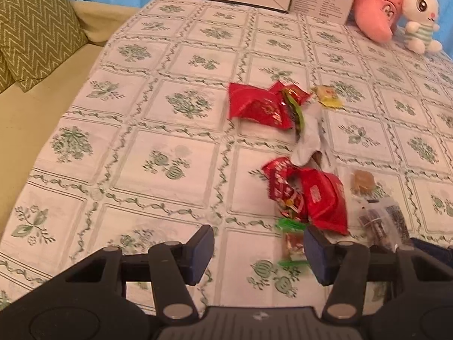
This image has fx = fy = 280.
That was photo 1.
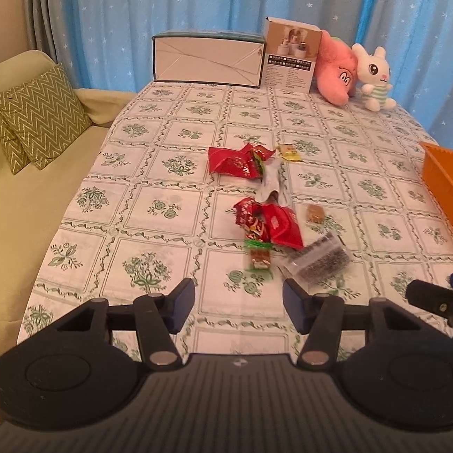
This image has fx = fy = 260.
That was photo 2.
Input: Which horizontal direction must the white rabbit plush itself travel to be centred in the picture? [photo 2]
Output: Left.
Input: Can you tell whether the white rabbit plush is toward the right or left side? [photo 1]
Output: Right.
